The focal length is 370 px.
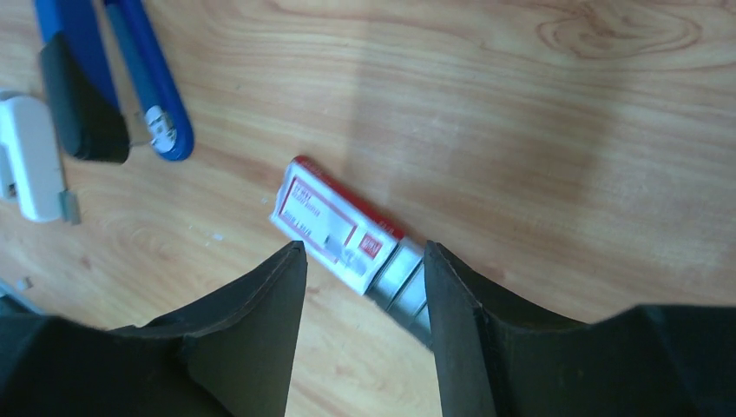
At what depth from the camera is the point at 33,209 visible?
312 mm

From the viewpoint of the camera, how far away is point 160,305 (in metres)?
0.307

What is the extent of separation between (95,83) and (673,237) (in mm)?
268

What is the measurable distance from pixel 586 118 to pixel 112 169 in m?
0.316

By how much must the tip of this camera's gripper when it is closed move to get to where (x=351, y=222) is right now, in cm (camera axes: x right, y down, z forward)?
(-0.6, -1.0, 3.1)

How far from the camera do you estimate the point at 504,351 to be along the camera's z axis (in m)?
0.060

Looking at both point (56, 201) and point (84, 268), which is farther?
point (84, 268)

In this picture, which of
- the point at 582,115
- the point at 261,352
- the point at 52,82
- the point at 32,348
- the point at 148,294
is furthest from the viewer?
the point at 148,294

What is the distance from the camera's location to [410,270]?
0.581 feet

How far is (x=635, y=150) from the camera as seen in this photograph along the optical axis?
12.9cm

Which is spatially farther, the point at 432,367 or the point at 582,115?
the point at 432,367

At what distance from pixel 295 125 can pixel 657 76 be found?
0.151 m

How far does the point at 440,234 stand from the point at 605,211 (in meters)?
0.066

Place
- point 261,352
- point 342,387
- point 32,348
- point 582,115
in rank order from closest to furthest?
point 32,348
point 261,352
point 582,115
point 342,387

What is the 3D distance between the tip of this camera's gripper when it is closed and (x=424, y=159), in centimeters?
5.0

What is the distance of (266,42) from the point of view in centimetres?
18.9

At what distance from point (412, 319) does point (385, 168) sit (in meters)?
0.076

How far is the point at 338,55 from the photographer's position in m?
0.173

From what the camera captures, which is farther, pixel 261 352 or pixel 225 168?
pixel 225 168

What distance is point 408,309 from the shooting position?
0.185 meters

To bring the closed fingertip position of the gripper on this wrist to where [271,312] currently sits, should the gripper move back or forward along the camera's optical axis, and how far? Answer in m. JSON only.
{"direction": "back", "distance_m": 0.053}

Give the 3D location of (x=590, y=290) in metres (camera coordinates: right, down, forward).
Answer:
(0.091, 0.034, 0.148)

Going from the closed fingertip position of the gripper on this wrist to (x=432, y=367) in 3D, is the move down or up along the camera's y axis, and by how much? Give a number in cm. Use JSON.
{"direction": "down", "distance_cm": 6.6}

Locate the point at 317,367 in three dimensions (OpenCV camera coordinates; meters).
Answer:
(-0.030, 0.103, 0.236)

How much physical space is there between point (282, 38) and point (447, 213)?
0.386 ft

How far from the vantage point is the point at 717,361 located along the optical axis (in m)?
0.031

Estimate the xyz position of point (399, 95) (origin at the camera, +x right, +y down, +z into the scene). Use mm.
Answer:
(16, -49, 164)
